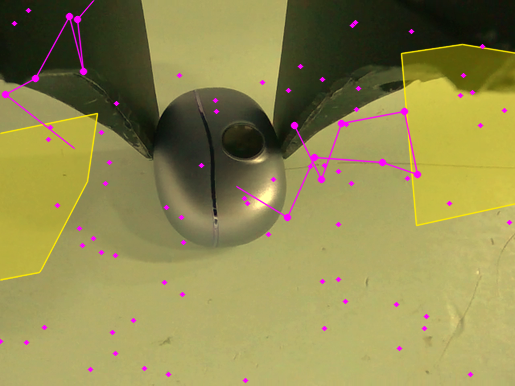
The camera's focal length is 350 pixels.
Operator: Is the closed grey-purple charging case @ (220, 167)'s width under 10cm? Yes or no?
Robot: yes
